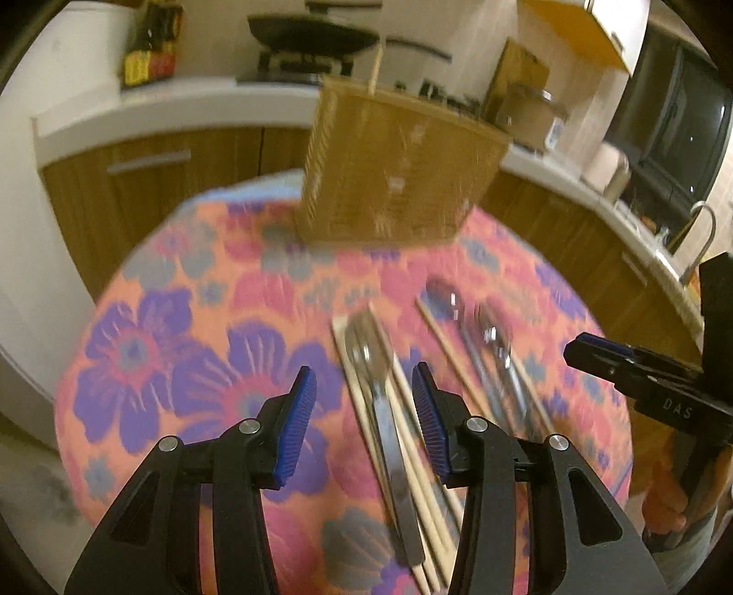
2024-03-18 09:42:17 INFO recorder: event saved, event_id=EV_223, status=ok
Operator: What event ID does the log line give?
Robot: The event ID in the log line is EV_223.
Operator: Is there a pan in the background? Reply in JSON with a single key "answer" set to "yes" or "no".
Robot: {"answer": "yes"}
Operator: I'm trying to tell which is farther from the camera, pixel (276, 283) or pixel (498, 437). Use a full sentence.
Robot: Comparing pixel (276, 283) with pixel (498, 437), the object at greater depth is pixel (276, 283).
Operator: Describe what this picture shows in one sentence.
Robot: A gripper reaches toward spoons and chopsticks lying on a table with a flowery cover in a kitchen, with a tan basket farther back.
Operator: What distance is the brown slotted utensil basket at (394, 165) from the camera at? No need to be exact. Use a full sentence.
Robot: The camera is separated from the brown slotted utensil basket at (394, 165) by 8 in.
